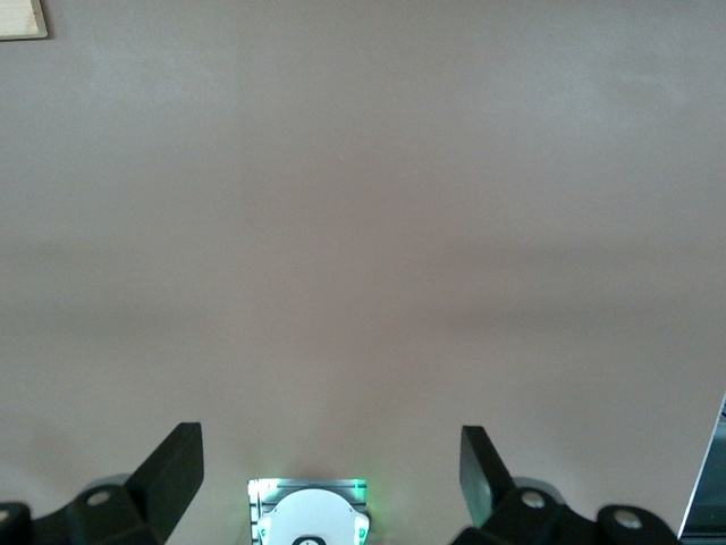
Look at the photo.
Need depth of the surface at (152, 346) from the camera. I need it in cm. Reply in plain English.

The surface at (152, 346) sits 63.9 centimetres from the camera.

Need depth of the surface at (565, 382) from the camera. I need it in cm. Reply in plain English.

The surface at (565, 382) sits 68.0 centimetres from the camera.

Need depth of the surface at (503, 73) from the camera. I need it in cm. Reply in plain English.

The surface at (503, 73) sits 54.3 centimetres from the camera.

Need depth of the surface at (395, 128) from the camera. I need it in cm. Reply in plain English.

The surface at (395, 128) sits 55.9 centimetres from the camera.

